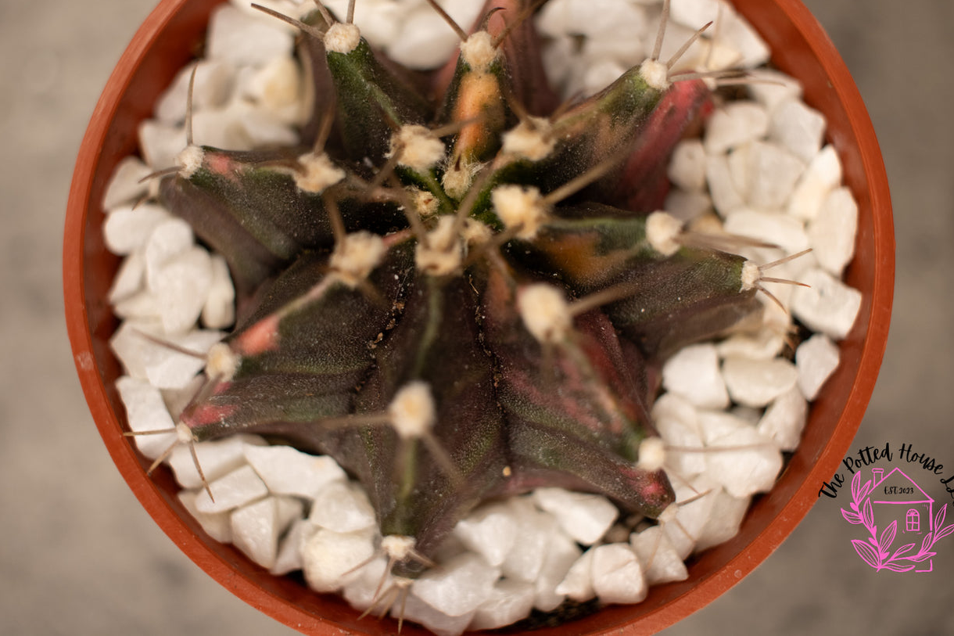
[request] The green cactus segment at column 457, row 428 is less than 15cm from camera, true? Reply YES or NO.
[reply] YES
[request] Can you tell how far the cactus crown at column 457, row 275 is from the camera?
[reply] 8.2cm
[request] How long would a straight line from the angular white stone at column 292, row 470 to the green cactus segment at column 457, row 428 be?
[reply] 2.5cm
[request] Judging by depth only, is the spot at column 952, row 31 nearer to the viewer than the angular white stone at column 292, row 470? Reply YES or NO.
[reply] NO
